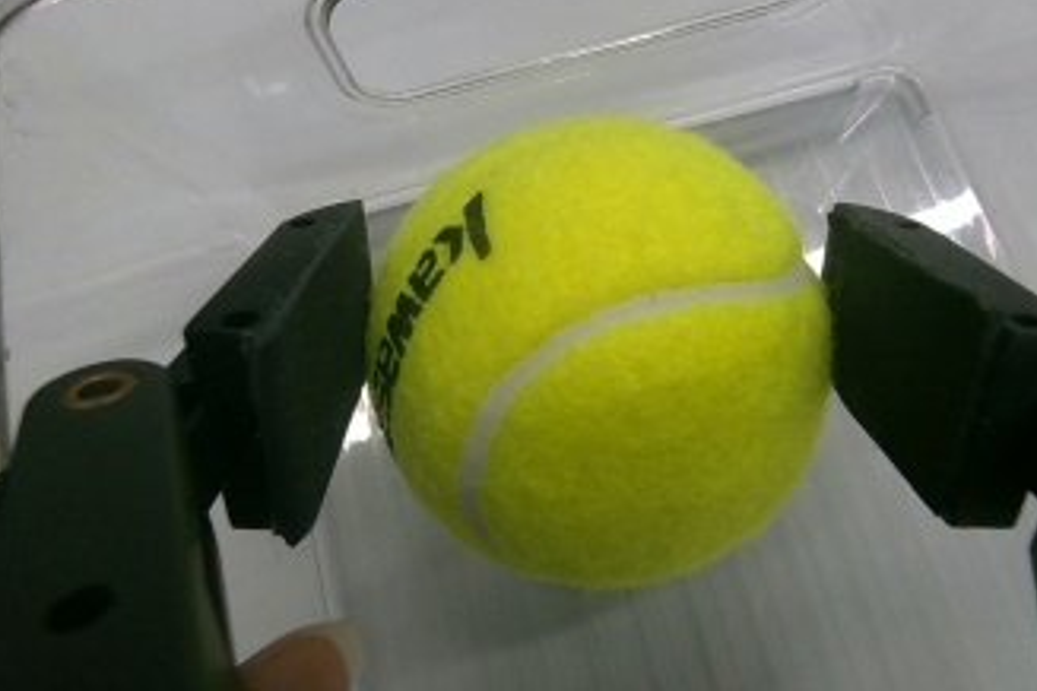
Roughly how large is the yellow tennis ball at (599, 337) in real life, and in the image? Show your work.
Real span ≈ 5.6 cm
Opposite edges: (599, 118), (599, 587)
Span in the image = 587 - 118 = 469 px
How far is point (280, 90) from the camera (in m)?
0.162
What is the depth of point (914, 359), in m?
0.085
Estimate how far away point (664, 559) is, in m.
0.081
